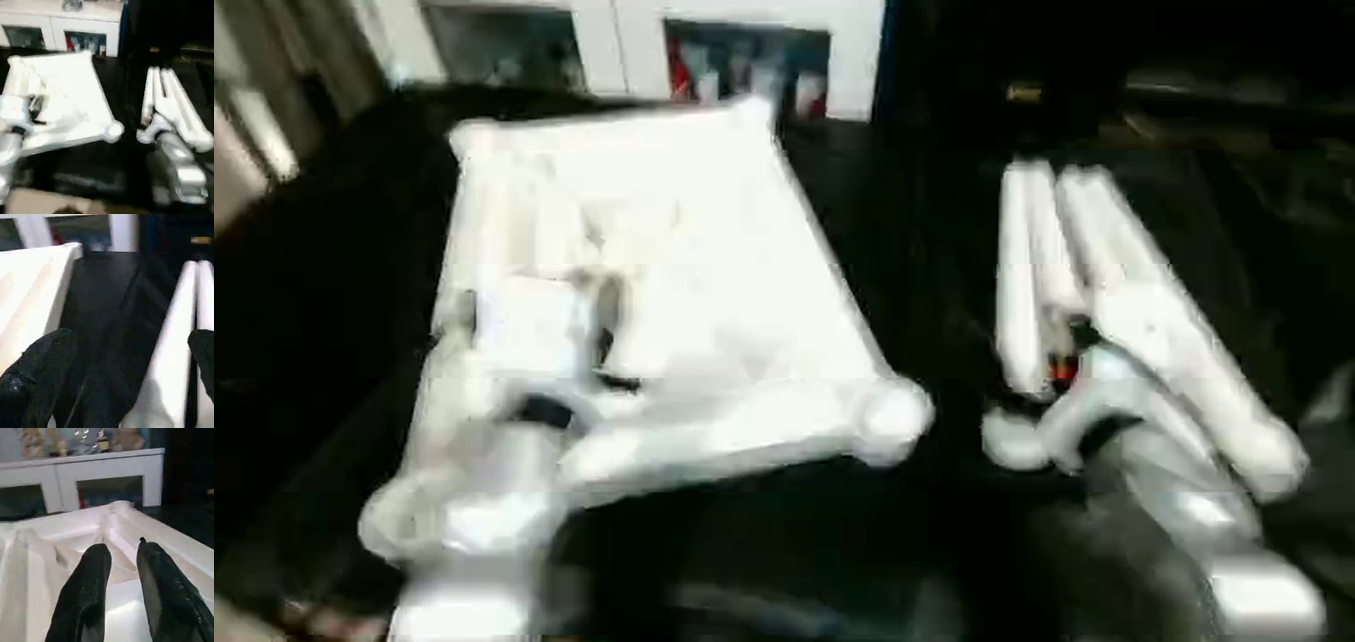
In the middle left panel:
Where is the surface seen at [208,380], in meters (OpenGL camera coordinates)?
(0.047, -0.027, -0.077)

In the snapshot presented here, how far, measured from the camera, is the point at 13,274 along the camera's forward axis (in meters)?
0.368

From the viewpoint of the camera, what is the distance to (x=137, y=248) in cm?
53.8

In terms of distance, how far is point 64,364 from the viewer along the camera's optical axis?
0.084 meters

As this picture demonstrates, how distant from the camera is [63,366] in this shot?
0.083 meters

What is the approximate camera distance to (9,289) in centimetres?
32.6

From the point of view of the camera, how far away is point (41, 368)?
66 millimetres

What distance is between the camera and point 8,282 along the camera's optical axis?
0.341 metres

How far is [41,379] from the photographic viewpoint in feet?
0.214

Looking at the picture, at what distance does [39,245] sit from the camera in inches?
27.44

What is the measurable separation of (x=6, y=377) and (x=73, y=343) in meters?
0.039

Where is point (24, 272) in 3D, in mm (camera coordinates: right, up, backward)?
(-168, 99, -372)

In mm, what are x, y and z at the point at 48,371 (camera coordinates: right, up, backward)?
(-23, -20, -70)
